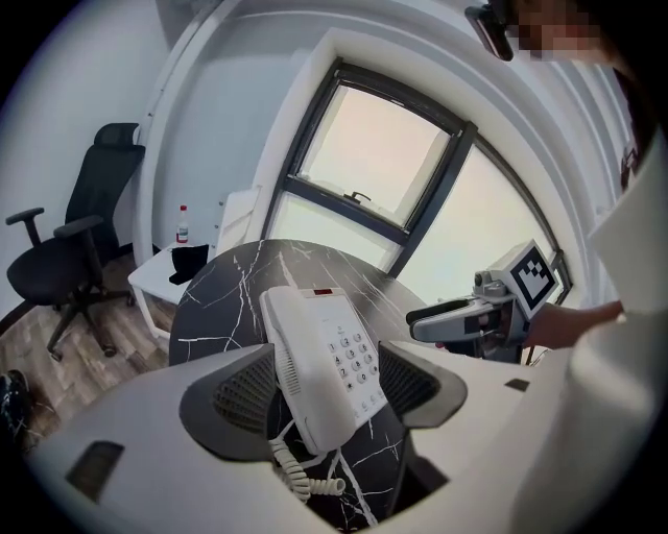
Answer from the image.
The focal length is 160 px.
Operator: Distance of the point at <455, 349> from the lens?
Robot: Maybe 16.0 cm.
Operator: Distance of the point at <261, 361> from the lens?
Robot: Maybe 7.0 cm.
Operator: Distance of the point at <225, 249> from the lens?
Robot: Maybe 47.8 cm.
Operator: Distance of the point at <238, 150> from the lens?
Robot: Maybe 60.2 cm.
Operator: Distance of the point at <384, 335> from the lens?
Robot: Maybe 35.0 cm.
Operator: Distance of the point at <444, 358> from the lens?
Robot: Maybe 5.6 cm.
